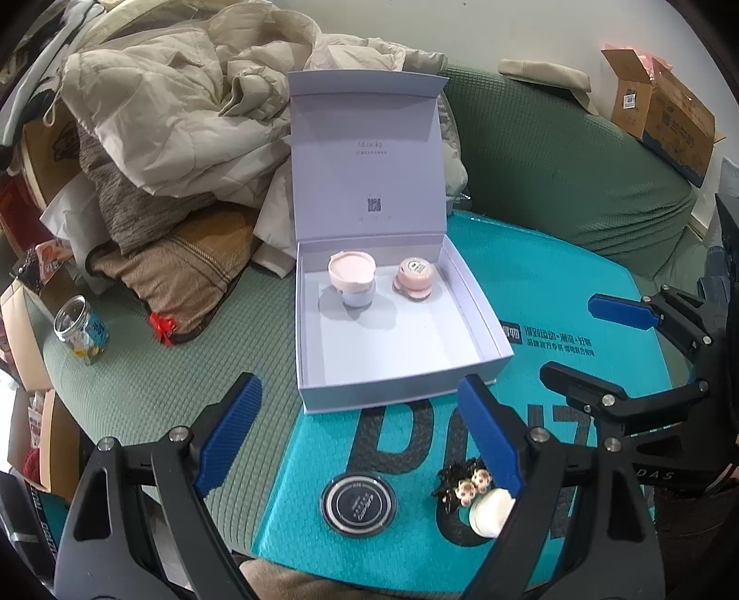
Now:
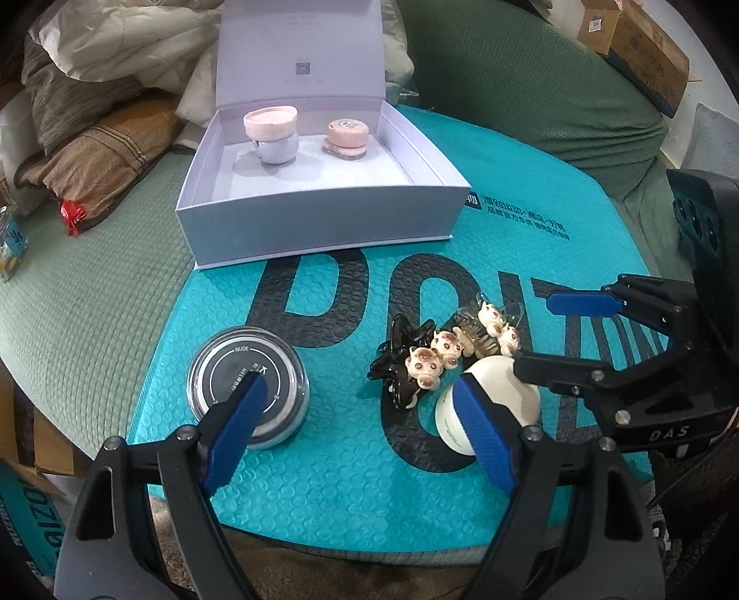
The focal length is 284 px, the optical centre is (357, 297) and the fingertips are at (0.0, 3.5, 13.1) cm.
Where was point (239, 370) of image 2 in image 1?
[356, 498]
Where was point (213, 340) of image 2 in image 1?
[336, 479]
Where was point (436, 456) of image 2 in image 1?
[467, 538]
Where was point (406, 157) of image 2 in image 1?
[463, 297]
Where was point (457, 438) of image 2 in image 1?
[481, 529]
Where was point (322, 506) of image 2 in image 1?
[395, 566]
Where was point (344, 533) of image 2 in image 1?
[406, 581]
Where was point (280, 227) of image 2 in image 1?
[375, 395]
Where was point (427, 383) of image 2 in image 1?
[466, 503]
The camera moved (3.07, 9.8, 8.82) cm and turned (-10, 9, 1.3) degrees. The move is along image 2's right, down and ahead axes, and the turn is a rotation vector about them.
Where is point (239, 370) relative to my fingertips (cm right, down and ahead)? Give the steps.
Same point in image 1: (356, 498)
Lens distortion: too large to triangulate
Depth by eye ≈ 13.1 cm
Right of the camera ≈ -6.0 cm
Down from the camera ≈ 3.7 cm
From the fingertips = (right, down, depth) − fingertips = (-6.0, 3.7, 13.1) − (0.0, 3.5, 13.1) = (-6.0, 0.2, 0.0) cm
Between the fingers? no
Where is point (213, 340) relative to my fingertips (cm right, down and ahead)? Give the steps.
Same point in image 1: (336, 479)
Lens distortion: too large to triangulate
Depth by eye ≈ 13.9 cm
Right of the camera ≈ -7.9 cm
Down from the camera ≈ 2.4 cm
From the fingertips = (right, down, depth) − fingertips = (-7.9, 2.4, 13.9) − (0.0, 3.5, 13.1) = (-7.9, -1.1, 0.8) cm
Between the fingers? no
